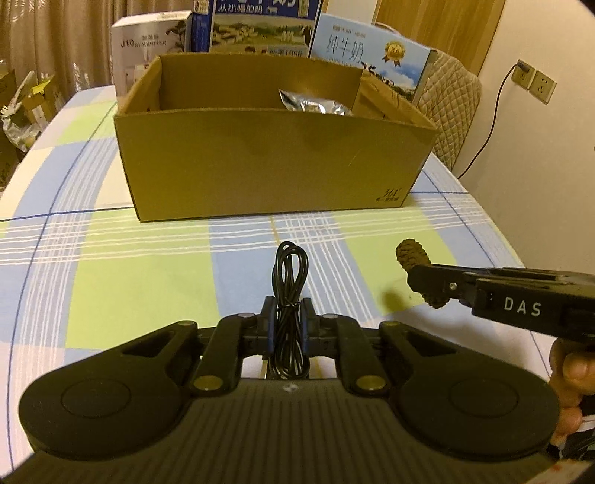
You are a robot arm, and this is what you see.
The estimated depth of the surface at x=238, y=54 from the camera is 33.8 cm.
The estimated depth of the surface at x=168, y=168 from the camera is 23.3 cm.
From the viewpoint of this photo, the surface at x=311, y=59 is 36.7 cm away.
Looking through the camera, the surface at x=306, y=16 is about 40.6 cm away.
The distance between the lens and the surface at x=515, y=289 is 9.3 cm.
